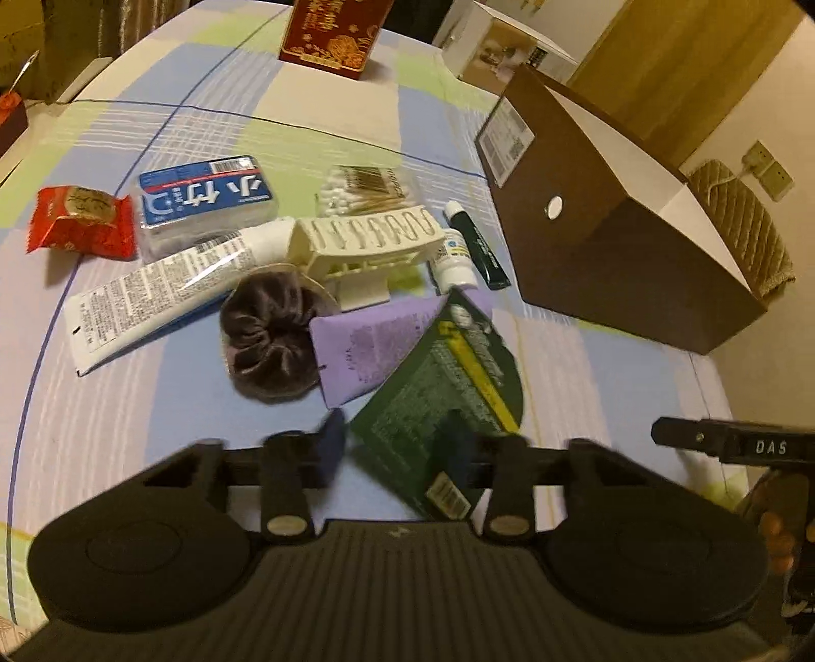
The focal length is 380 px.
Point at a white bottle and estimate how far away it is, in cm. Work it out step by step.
Position in the image: (451, 265)
Endpoints: (431, 266), (469, 256)
Apparent span = sqrt((469 - 431)^2 + (266 - 256)^2) = 39 px
Real span: about 2.6 cm
Depth = focal length * real span / apparent span = 380 * 2.6 / 39 = 25.3 cm
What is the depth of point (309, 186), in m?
0.26
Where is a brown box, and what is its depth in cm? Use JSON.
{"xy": [329, 35], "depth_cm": 33.8}
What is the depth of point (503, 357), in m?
0.21
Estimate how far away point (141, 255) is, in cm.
17.7
